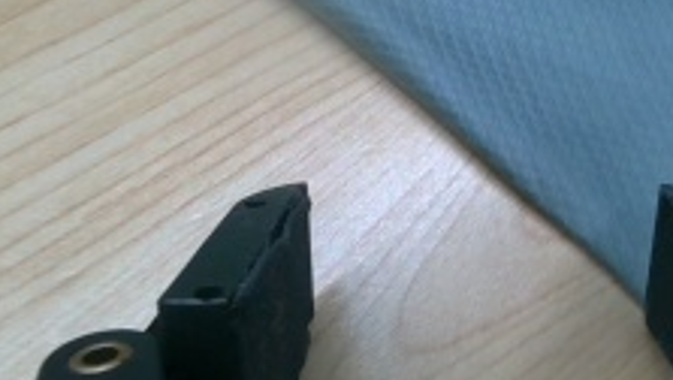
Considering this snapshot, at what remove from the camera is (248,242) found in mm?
79

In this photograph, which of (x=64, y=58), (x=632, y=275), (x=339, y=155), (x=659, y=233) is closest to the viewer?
(x=659, y=233)

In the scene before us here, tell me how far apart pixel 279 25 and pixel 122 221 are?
53 millimetres

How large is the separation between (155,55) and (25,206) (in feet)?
0.132

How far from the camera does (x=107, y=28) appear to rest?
151 mm

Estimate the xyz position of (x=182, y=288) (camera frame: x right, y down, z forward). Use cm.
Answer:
(-1.6, 1.0, 7.0)

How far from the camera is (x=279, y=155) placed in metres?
0.128

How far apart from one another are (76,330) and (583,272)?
3.37 inches

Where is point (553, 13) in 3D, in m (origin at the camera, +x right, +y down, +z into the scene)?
(0.047, -0.038, 0.137)

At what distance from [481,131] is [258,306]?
2.64 inches

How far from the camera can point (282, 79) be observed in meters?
0.137

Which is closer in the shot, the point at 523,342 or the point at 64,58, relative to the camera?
the point at 523,342

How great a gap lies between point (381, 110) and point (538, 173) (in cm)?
3.3

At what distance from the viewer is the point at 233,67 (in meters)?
0.140

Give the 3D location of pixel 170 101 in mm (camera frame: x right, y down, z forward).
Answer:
(-33, -18, 138)

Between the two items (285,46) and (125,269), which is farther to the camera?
(285,46)

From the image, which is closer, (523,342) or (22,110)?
(523,342)

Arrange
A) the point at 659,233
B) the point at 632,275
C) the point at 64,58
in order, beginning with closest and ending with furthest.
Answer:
1. the point at 659,233
2. the point at 632,275
3. the point at 64,58

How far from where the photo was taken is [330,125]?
0.425ft

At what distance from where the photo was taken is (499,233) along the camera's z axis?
113 mm

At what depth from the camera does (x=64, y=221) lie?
0.414 feet

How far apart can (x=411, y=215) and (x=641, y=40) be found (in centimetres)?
6.3

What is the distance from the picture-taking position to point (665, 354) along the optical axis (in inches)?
3.75
